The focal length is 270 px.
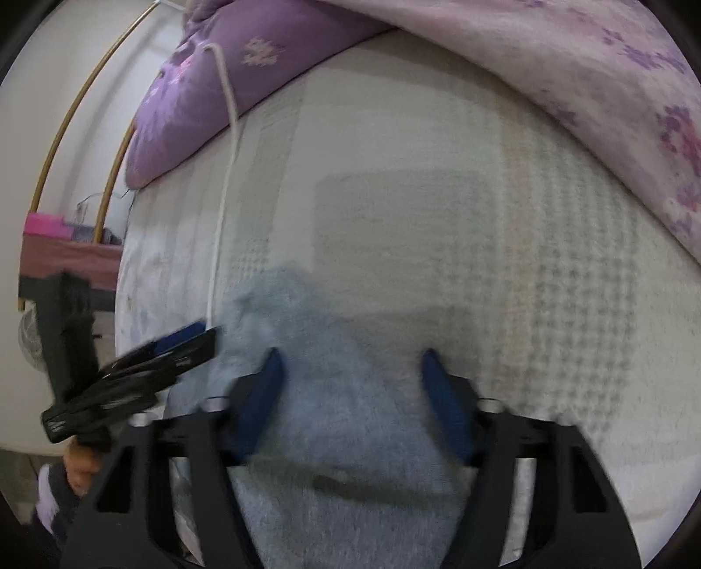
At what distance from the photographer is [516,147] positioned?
100 millimetres

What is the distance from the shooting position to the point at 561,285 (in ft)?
0.296

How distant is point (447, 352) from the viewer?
0.385 feet

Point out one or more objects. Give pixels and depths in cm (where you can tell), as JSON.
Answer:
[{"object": "grey garment", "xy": [342, 437], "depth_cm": 12.7}, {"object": "side table", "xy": [65, 254]}]

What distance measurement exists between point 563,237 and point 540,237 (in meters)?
0.011

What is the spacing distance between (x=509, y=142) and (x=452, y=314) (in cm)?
9.1

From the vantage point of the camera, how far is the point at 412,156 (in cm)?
13.4

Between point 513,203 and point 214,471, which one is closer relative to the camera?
point 214,471

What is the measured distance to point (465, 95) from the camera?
0.112 metres

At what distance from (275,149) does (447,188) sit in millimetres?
156

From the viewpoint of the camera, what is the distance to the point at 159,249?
34.6 cm

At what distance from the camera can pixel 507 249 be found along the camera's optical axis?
0.106 metres

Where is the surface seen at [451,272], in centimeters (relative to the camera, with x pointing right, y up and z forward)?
(4.7, 0.6, 12.0)

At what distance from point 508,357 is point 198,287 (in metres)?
0.288

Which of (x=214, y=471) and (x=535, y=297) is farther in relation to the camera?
(x=535, y=297)

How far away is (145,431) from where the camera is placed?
5.9cm

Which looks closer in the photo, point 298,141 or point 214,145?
point 298,141

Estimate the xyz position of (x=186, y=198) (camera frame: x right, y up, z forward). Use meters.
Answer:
(-0.226, 0.122, 0.309)
